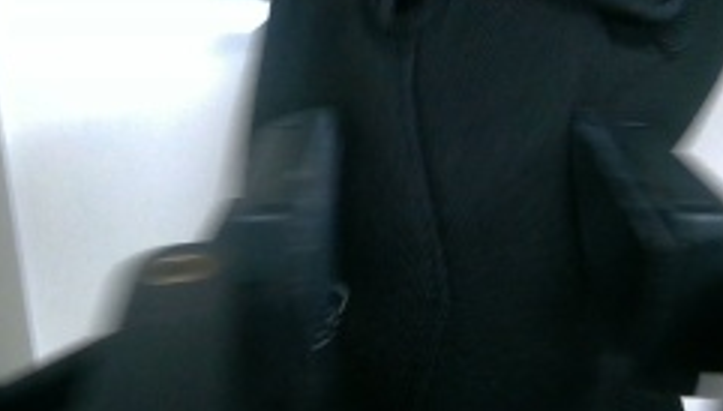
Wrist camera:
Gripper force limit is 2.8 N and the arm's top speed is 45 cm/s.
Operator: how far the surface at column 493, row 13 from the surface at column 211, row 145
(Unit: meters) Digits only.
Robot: 0.074
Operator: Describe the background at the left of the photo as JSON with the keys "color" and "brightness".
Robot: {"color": "white", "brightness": "bright"}
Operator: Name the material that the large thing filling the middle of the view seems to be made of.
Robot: Dark woven fabric
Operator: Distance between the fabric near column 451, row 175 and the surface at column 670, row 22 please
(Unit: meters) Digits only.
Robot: 0.046
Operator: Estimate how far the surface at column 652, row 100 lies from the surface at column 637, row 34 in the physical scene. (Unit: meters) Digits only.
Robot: 0.012
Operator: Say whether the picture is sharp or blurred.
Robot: Blurred
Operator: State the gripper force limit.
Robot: 2.8 N
